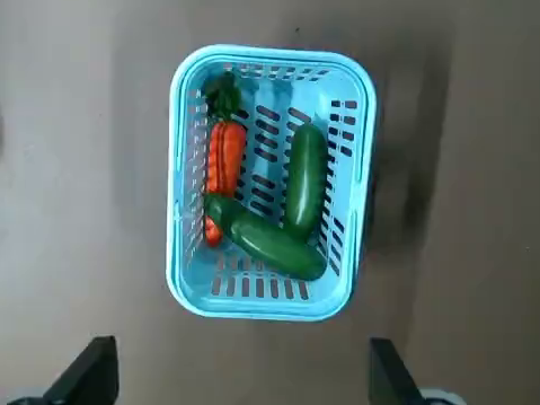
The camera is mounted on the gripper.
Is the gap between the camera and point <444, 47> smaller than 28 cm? No
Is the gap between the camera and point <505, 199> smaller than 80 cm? Yes
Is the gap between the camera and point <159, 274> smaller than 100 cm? Yes
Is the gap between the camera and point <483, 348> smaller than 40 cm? No
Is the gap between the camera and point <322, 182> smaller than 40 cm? No
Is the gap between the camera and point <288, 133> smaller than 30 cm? No
